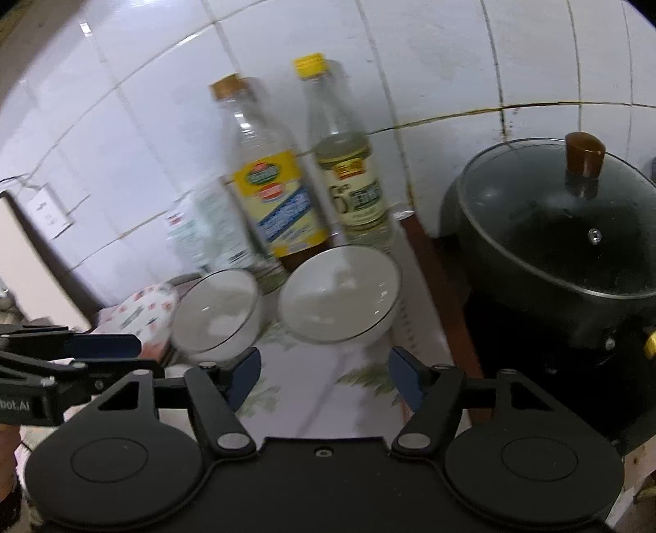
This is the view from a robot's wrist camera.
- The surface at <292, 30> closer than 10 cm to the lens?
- no
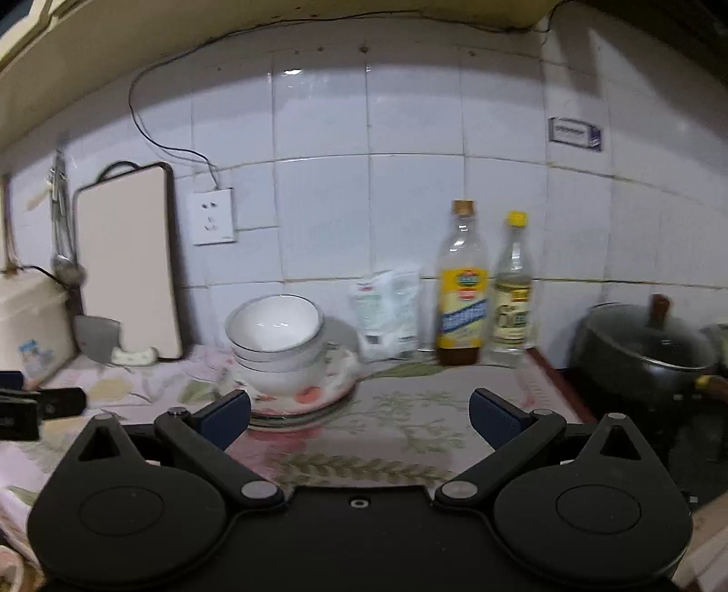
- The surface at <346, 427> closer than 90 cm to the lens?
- yes
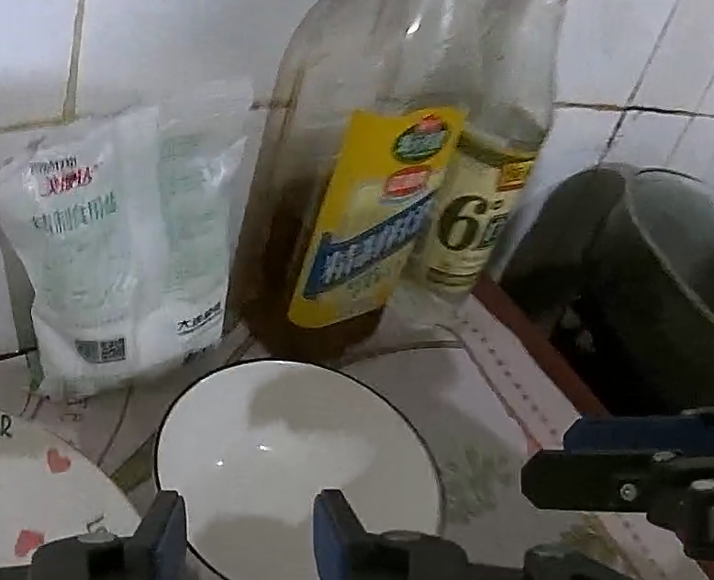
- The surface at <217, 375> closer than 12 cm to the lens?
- no
